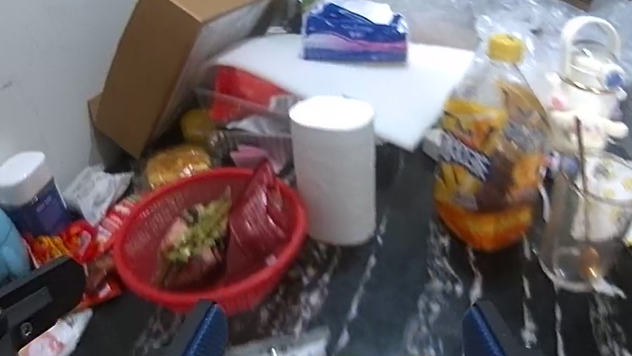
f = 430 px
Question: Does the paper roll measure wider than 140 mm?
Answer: No.

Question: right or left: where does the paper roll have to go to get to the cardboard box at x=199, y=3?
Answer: Left.

